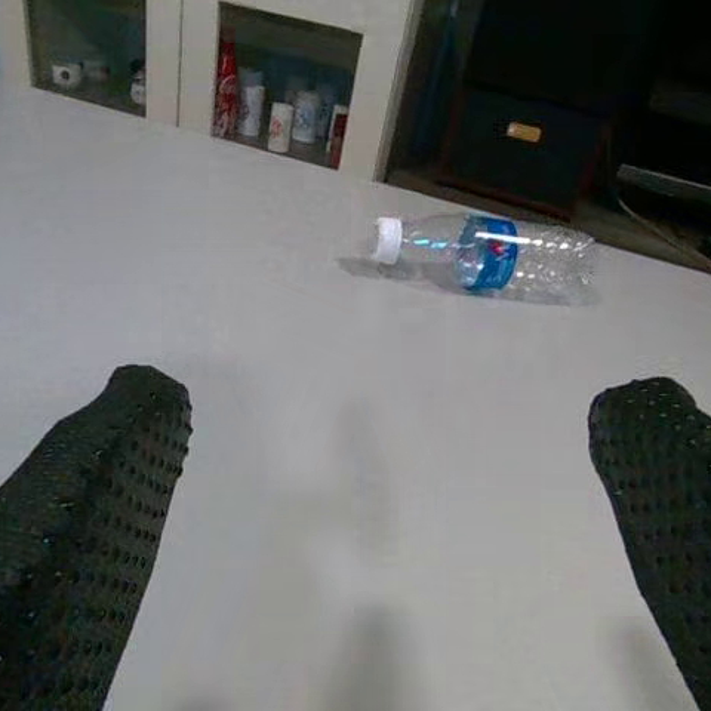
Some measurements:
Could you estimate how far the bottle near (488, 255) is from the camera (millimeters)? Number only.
396
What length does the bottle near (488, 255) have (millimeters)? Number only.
154
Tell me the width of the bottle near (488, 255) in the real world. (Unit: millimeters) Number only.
52
